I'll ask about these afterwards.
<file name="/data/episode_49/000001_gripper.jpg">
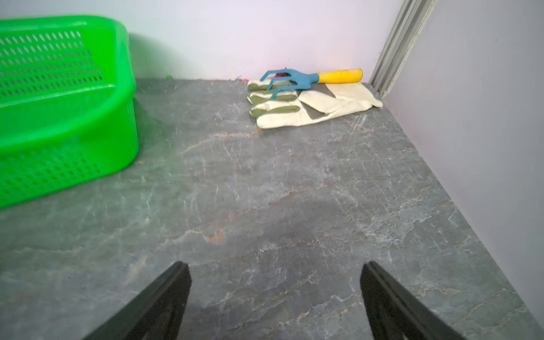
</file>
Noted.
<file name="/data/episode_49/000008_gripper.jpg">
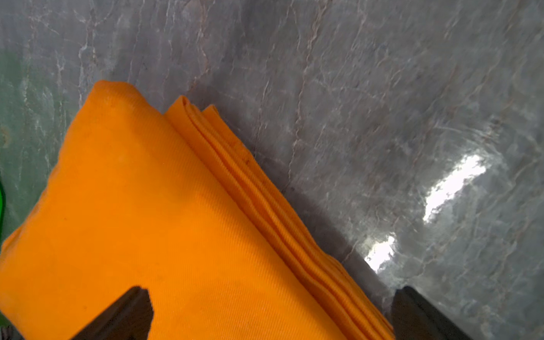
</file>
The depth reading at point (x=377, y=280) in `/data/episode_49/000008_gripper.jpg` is 15cm.
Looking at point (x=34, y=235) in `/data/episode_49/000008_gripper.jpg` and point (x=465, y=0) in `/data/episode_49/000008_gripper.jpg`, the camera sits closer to point (x=465, y=0) in `/data/episode_49/000008_gripper.jpg`.
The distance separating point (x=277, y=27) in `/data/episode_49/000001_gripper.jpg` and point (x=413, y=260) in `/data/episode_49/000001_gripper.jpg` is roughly 40cm.
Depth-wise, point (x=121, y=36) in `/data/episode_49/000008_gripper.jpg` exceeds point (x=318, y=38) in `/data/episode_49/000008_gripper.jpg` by 4cm.
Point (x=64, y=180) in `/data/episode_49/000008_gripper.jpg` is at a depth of 15cm.
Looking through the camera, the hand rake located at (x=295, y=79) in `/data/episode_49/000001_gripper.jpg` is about 36cm away.
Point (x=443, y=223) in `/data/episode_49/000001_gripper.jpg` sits 23cm from the camera.
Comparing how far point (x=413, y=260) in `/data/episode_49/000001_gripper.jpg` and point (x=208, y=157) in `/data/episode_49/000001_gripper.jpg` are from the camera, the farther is point (x=208, y=157) in `/data/episode_49/000001_gripper.jpg`.
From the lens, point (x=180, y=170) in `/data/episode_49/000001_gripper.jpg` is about 25cm away.
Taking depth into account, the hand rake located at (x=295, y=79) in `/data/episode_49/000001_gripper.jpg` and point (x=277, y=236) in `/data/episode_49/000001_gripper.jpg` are 27cm apart.
